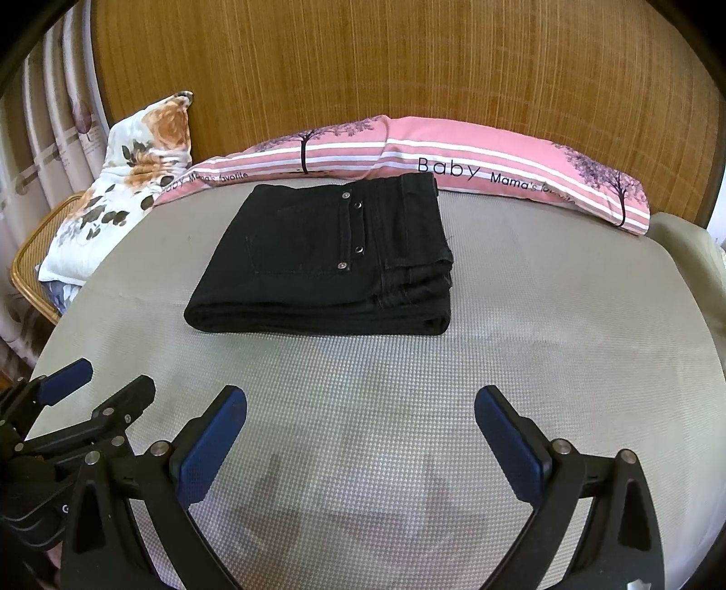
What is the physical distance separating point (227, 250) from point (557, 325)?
36.8cm

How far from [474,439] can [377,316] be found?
12.9 cm

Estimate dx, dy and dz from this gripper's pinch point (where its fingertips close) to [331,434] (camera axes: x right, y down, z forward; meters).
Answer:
(-0.023, 0.057, 0.063)

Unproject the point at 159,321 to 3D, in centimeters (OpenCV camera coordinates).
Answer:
(-24.3, 1.6, 27.3)

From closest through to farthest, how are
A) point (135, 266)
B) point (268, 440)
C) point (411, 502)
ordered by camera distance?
point (411, 502)
point (268, 440)
point (135, 266)

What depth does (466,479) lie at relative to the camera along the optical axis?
0.161 metres

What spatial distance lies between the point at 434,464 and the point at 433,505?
0.031 m

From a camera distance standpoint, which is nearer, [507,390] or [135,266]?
[507,390]

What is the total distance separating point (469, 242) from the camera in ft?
1.054

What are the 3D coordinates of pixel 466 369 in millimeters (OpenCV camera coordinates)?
(88, 51, 217)

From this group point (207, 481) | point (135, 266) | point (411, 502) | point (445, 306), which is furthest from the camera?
point (135, 266)

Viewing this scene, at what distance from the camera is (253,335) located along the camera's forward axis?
254 mm

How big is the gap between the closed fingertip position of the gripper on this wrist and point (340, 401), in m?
0.089

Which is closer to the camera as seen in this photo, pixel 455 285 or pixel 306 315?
pixel 306 315

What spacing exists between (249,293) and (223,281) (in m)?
0.047

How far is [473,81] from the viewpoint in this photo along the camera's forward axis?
0.379 meters

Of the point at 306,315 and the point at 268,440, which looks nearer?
the point at 268,440

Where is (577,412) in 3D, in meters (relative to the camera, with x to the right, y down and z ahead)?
(0.188, 0.091, 0.175)

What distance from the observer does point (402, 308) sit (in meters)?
0.234

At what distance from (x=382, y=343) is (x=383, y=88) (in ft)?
1.715

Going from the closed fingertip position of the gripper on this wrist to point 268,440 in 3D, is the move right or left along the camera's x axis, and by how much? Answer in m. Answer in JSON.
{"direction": "left", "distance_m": 0.072}

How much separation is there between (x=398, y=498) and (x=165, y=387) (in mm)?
233

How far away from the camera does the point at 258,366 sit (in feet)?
0.760

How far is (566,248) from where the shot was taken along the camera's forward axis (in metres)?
0.309

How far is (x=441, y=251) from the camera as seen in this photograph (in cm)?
22.3

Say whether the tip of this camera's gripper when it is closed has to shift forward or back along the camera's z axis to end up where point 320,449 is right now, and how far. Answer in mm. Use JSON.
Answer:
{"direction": "forward", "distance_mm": 55}

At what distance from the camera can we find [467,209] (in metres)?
0.368
